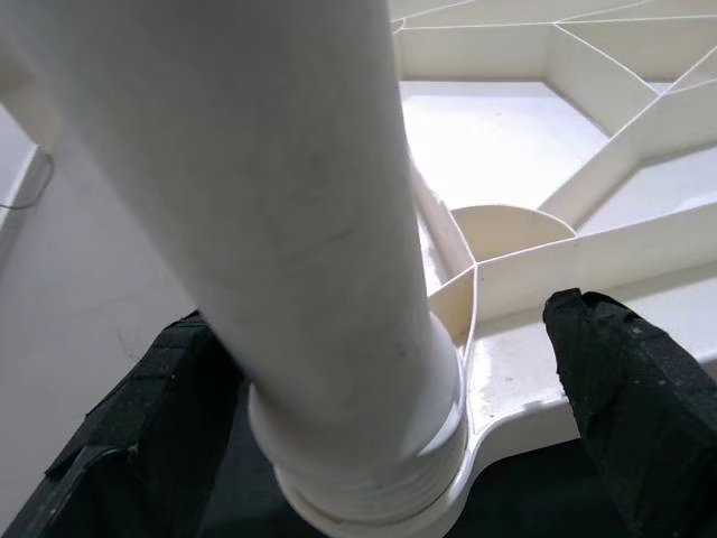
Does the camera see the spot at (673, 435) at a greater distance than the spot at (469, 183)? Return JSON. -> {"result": false}
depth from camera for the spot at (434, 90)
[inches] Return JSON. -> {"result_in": 12.5}
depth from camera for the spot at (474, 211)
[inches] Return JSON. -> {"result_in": 7.1}
